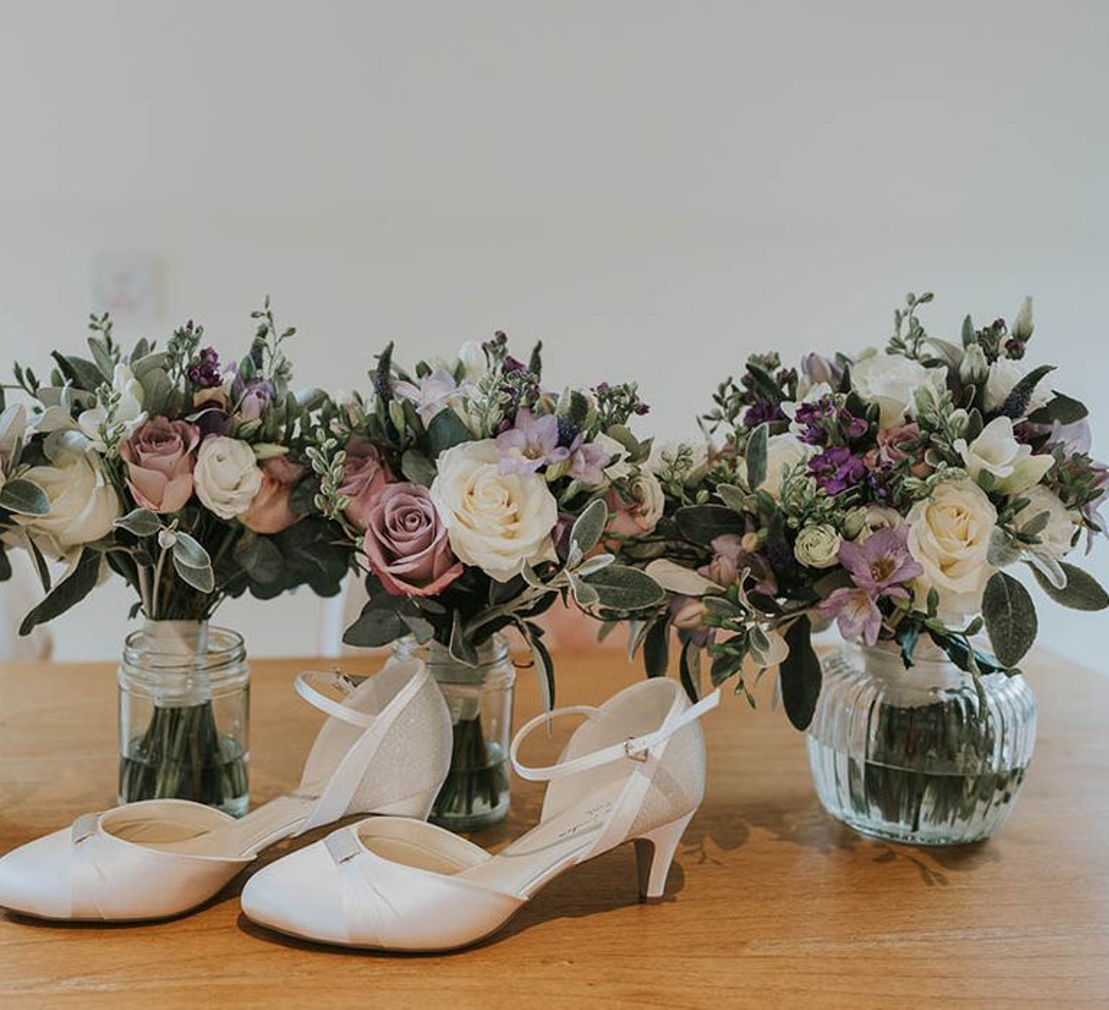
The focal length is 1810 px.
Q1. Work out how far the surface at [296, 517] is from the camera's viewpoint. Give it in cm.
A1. Roughly 110.4 centimetres.

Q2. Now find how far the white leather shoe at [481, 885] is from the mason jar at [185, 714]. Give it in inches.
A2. Around 9.5 inches, point to point.

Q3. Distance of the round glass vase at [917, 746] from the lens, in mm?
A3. Depth: 1118 millimetres.

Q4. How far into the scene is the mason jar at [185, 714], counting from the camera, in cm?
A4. Its depth is about 110.9 centimetres.

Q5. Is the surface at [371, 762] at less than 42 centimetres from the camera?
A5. Nope

